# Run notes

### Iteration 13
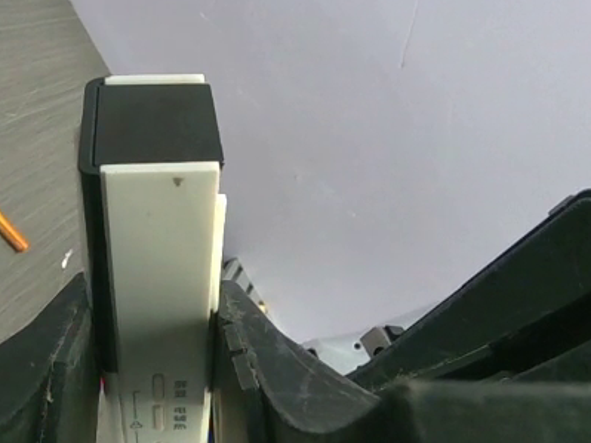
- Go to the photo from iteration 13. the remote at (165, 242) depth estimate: 10.5 cm.

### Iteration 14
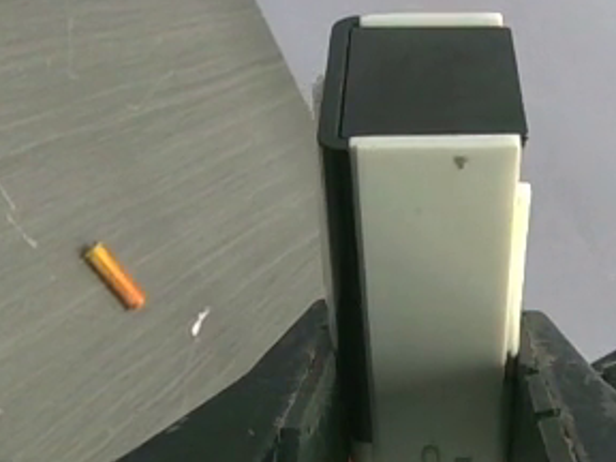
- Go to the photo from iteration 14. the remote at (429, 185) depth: 10.2 cm.
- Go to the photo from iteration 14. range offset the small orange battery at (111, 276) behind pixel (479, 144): 43.5 cm.
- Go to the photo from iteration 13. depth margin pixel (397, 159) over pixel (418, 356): 61.7 cm.
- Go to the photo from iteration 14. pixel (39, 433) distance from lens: 46.1 cm.
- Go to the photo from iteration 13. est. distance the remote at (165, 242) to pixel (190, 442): 5.8 cm.
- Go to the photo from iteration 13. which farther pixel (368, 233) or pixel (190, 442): Pixel (368, 233).
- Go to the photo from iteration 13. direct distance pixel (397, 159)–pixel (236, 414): 74.0 cm.
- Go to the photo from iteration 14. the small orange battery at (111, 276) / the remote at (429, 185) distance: 44.8 cm.
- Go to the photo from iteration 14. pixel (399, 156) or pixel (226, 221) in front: Pixel (399, 156).
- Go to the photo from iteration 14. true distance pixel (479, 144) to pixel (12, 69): 48.2 cm.
